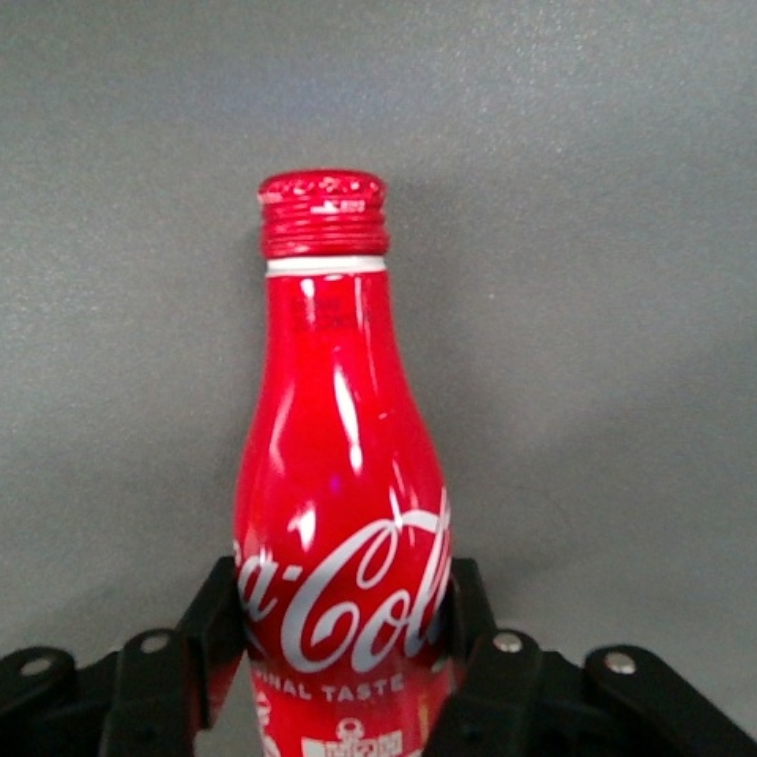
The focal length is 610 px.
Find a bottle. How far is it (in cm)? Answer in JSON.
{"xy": [341, 511], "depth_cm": 11.9}
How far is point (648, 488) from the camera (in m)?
0.174
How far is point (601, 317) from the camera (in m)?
0.164
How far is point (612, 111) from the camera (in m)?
0.155
